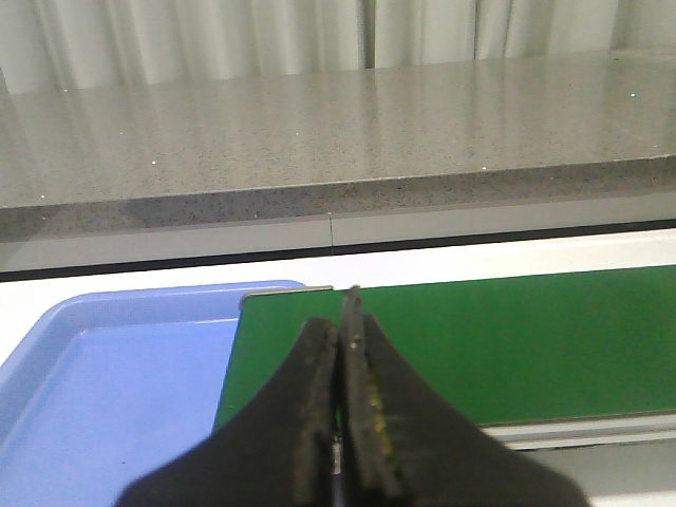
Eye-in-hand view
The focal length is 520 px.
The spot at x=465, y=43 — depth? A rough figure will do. 1.09 meters
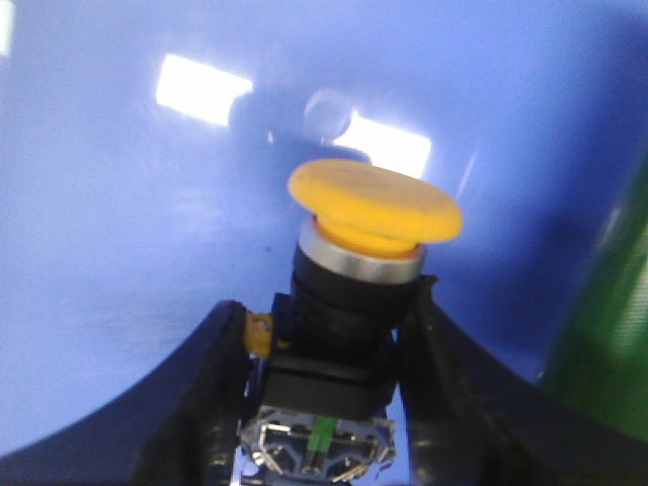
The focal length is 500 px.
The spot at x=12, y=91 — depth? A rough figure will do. 0.16 meters
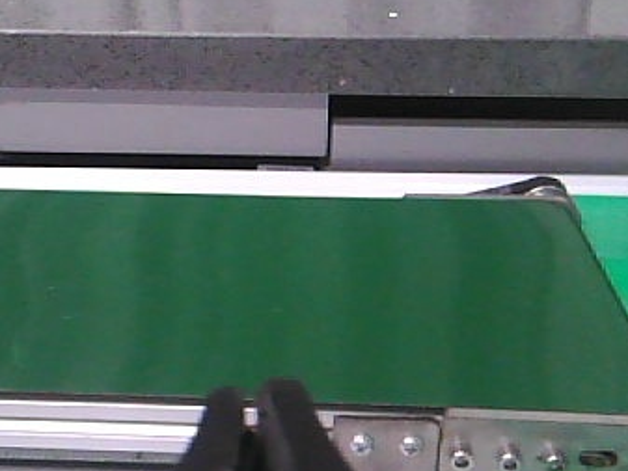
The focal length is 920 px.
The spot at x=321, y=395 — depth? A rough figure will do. 0.30 meters
